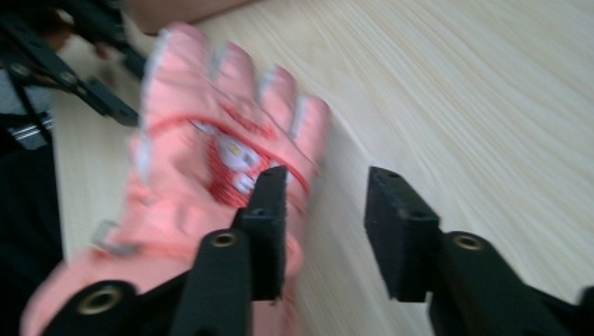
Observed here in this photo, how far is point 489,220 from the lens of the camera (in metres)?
0.200

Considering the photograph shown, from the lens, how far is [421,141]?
9.13 inches

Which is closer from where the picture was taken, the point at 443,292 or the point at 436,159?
the point at 443,292

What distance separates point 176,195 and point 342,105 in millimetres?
155

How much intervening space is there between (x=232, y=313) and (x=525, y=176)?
23.6cm

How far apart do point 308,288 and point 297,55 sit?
0.207 m

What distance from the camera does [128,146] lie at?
0.256 m

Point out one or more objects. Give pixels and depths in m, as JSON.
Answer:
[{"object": "pink glove", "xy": [210, 131], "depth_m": 0.188}]

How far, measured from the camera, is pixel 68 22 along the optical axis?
237 millimetres

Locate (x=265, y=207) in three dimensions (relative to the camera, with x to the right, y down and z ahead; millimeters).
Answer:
(-8, 10, 79)

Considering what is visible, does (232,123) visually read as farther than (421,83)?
No

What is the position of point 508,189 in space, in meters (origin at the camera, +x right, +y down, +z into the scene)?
(0.147, 0.015, 0.208)

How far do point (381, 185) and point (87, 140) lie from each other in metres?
0.272

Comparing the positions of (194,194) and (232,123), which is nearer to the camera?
(194,194)

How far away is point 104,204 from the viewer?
0.232 m

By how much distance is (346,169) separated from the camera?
0.742 feet

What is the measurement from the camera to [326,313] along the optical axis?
183mm

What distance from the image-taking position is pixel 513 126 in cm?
23.1
